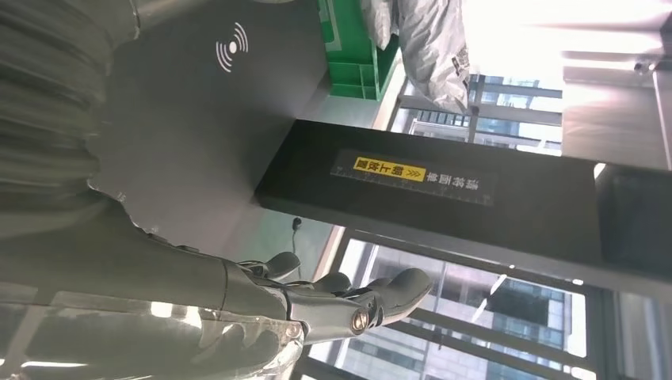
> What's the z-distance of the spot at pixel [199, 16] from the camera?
It's roughly 0.306 meters from the lens.
